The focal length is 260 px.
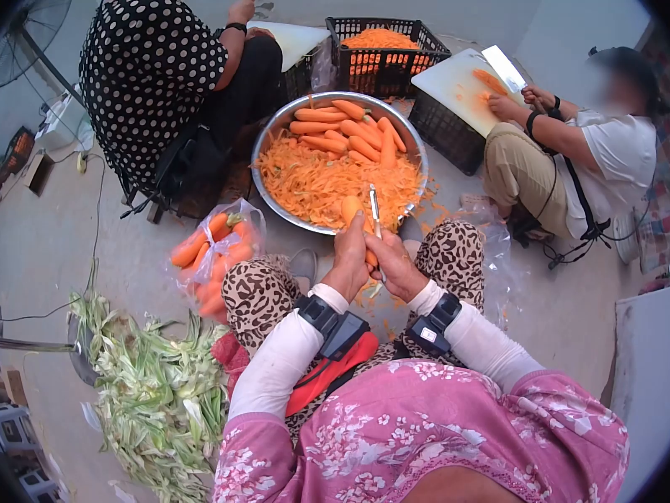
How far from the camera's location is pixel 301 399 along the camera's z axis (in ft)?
1.111

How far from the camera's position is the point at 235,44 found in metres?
0.449

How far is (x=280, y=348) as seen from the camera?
314 mm

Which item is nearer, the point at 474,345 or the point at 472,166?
the point at 474,345

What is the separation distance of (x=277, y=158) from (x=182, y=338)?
676 millimetres

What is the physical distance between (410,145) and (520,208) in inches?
19.71

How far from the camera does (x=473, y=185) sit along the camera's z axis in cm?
89.5

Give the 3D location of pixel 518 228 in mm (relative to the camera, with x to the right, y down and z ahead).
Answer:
(733, -89, 836)

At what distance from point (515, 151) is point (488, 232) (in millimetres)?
318

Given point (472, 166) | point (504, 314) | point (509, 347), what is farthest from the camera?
point (472, 166)

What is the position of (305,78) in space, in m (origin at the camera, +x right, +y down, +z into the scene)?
(-0.131, -0.765, 0.952)

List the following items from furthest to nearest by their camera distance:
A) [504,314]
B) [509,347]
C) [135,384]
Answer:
[504,314] → [135,384] → [509,347]

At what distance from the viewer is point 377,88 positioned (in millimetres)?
941

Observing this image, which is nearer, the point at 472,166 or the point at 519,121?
the point at 519,121

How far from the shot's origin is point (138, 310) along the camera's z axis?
0.732 metres

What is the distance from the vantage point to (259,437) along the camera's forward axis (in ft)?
0.681

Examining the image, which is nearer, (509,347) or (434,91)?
(509,347)

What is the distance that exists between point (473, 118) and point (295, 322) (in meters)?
0.802

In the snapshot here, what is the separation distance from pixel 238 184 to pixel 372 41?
817mm

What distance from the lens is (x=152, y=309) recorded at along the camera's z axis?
73.7 centimetres

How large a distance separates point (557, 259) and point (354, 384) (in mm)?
914

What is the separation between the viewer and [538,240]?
2.704ft

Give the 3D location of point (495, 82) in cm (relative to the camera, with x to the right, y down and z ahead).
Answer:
(66.3, -68.2, 72.8)
